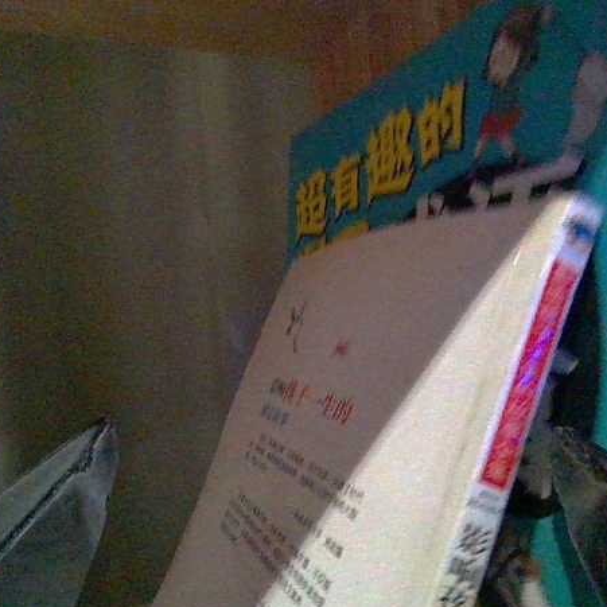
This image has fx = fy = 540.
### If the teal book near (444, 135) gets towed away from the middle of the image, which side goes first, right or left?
Right.

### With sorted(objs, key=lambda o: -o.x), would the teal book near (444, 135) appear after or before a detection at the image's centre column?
Before.

